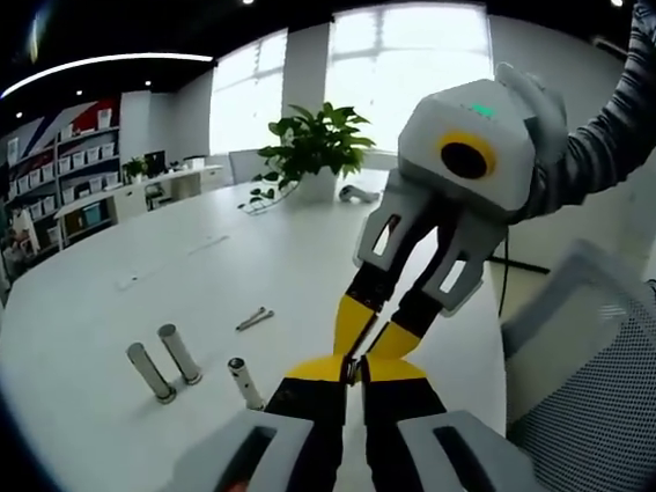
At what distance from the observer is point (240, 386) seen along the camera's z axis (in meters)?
0.157

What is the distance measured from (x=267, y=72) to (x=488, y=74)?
9.741 ft

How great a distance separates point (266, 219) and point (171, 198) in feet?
11.878

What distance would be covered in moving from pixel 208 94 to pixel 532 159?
516.0 centimetres

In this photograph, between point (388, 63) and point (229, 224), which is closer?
point (229, 224)

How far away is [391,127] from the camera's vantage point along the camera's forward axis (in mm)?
2329

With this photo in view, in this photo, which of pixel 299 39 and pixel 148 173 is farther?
pixel 148 173

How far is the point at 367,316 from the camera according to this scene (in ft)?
0.435

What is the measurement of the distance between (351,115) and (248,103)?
3.385 meters

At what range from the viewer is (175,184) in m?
3.205

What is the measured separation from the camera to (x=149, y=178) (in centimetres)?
256.3

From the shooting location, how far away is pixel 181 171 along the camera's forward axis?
9.256 feet

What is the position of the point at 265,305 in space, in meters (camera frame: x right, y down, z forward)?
(-0.086, 0.080, 0.322)

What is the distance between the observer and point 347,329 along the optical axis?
13.5cm

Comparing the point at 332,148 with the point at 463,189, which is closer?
the point at 463,189

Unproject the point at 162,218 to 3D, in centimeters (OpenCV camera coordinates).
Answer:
(-61.2, -10.2, 74.9)

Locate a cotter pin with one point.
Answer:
(359, 364)

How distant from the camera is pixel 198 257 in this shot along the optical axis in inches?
17.97
